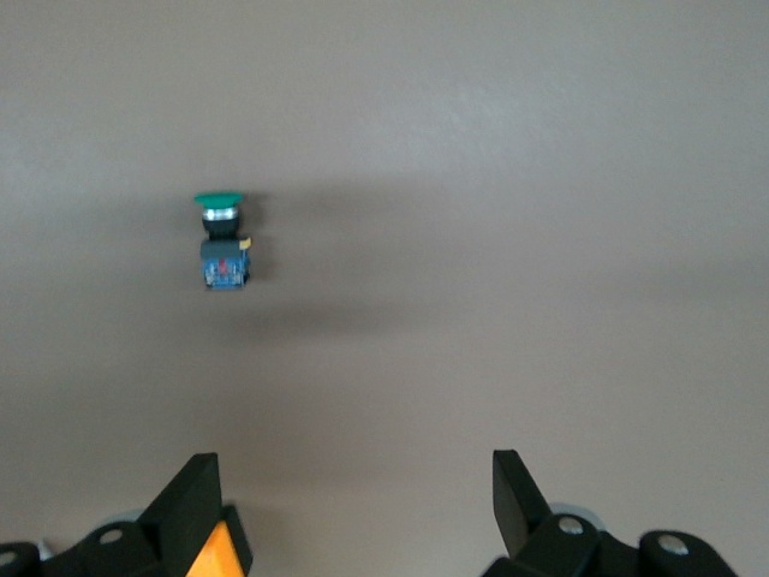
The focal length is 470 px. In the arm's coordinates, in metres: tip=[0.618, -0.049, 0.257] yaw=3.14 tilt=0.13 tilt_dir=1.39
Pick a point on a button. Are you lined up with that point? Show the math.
Button: at (221, 248)
Where the gripper would land: (379, 285)
Gap right in the image ≈ -0.130 m
Gap up in the image ≈ 0.039 m
Image right, in the arm's axes = (cos(yaw), sin(yaw)) = (cos(3.14), sin(3.14)) = (-1.000, 0.002)
Image up, in the arm's axes = (-sin(yaw), cos(yaw)) = (-0.002, -1.000)
Move = gap right · image right + gap up · image up = -0.130 · (-1.000, 0.002) + 0.039 · (-0.002, -1.000) = (0.130, -0.039) m
New position = tip + move = (0.618, -0.049) + (0.130, -0.039) = (0.748, -0.088) m
Length of the move = √(0.130² + (-0.039)²) = 0.136 m
Lined up (within 0.02 m)? 0.136 ≥ 0.02, so no
